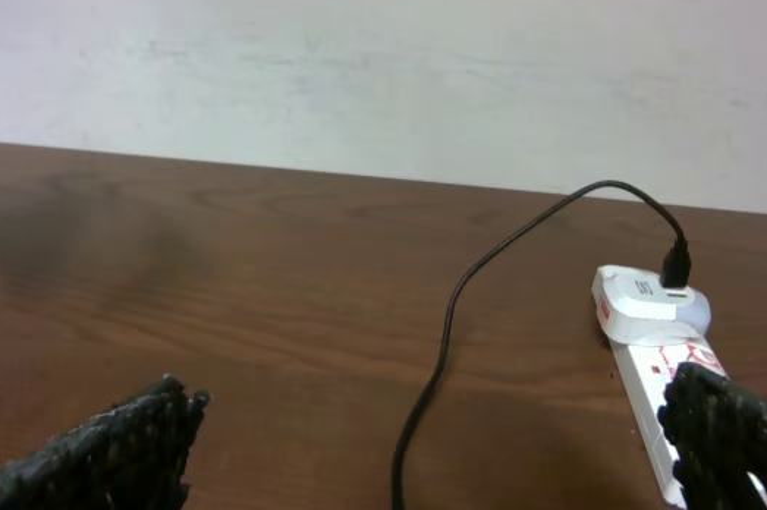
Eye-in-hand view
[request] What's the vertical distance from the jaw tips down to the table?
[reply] 0.167 m.
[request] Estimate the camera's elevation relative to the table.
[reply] 0.246 m.
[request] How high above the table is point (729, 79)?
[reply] 0.148 m.
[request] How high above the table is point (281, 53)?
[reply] 0.146 m.
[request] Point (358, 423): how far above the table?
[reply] 0.000 m.
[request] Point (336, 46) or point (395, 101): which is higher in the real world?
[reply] Point (336, 46).
